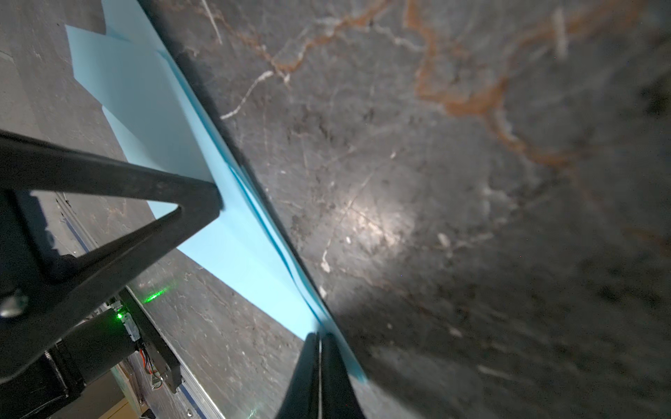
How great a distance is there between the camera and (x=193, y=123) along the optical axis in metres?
0.101

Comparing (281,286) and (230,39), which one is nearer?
(230,39)

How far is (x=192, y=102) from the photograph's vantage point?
0.097 meters

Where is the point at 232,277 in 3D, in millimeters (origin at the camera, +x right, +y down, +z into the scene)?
(-48, 34, 127)

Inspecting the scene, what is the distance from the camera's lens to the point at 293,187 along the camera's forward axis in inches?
3.18

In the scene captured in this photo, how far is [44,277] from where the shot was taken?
0.080 m

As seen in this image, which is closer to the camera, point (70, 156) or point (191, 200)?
point (70, 156)

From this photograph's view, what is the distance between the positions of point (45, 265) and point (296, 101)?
0.102 m

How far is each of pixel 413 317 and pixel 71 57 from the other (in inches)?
10.14

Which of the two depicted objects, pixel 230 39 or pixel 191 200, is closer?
pixel 230 39

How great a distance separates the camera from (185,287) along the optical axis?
17.6 cm

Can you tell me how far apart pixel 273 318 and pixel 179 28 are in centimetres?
12.2

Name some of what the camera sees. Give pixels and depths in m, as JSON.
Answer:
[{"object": "paper", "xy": [233, 247], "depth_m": 0.115}]

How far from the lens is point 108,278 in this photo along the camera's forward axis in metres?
0.082

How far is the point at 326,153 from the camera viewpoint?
69 mm

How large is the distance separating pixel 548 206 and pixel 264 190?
7.9 cm

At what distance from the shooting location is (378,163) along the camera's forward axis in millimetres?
61

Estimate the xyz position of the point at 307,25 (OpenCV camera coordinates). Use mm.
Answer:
(-4, -44, 60)
